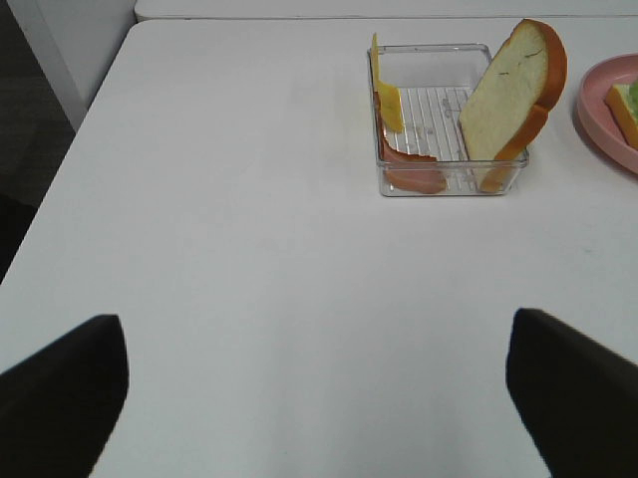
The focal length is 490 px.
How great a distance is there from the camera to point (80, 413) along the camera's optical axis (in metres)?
0.099

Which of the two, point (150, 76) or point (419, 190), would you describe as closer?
point (419, 190)

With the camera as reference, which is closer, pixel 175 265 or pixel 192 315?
pixel 192 315

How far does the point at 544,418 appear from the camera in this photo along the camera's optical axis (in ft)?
0.348

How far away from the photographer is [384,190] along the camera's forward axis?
1.553ft

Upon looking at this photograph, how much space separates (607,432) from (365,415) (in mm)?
275

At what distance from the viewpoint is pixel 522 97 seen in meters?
0.417

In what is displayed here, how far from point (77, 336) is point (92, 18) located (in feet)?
1.926

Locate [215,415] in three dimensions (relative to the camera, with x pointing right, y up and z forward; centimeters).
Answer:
(-7.0, -13.8, 34.4)

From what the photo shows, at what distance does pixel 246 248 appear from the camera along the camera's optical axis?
0.436m

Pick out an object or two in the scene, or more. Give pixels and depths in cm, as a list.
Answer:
- bread (513, 100): 43.0 cm

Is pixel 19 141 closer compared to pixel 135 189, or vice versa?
pixel 135 189

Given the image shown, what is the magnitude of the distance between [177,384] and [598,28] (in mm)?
670

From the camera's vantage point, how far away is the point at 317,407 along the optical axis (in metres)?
0.346

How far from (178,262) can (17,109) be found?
5.469 ft

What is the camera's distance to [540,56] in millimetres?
402

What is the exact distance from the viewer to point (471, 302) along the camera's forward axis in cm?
39.9

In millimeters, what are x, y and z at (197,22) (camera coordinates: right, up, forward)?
(-164, 268, 681)
